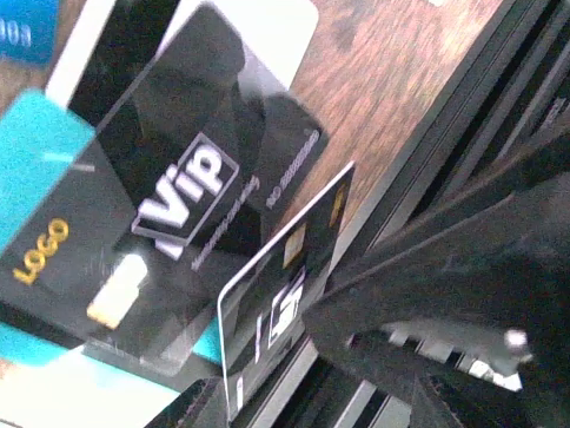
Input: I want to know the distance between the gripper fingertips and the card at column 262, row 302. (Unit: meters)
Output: Around 0.053 meters
